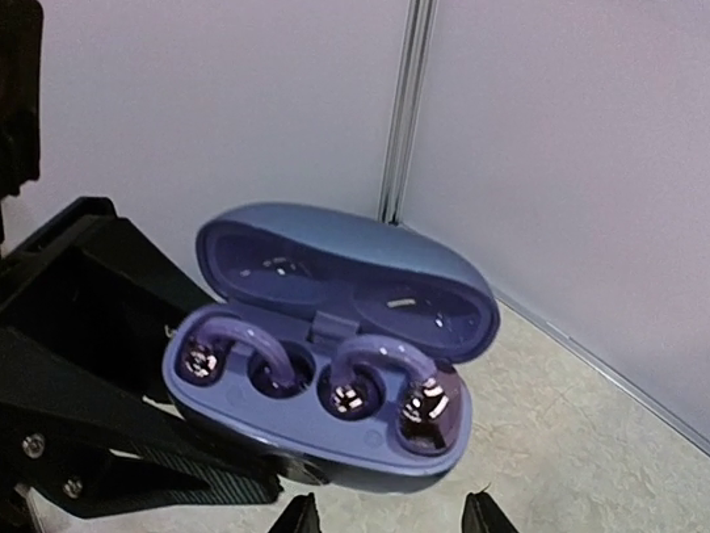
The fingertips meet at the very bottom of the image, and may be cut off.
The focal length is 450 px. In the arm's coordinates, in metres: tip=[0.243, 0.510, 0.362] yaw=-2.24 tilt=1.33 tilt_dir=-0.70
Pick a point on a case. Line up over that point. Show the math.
Case: at (318, 276)
Spot straight below the gripper: (390, 515)
Error right in the picture ~ -0.018 m
Error up in the picture ~ 0.026 m
Picture right, in the arm's axes = (cos(yaw), sin(yaw)) = (cos(-2.24), sin(-2.24)) = (-0.620, -0.784)
Picture up, in the arm's axes = (-sin(yaw), cos(yaw)) = (0.784, -0.620)
Move = error right * picture right + error up * picture up = -0.018 * (-0.620, -0.784) + 0.026 * (0.784, -0.620) = (0.032, -0.002) m
Goal = tip + move = (0.243, 0.510) + (0.032, -0.002) = (0.275, 0.508) m
Distance to move = sqrt(0.032**2 + (-0.002)**2) = 0.032 m
Lined up before moving (within 0.02 m)? 0.032 >= 0.02, so no
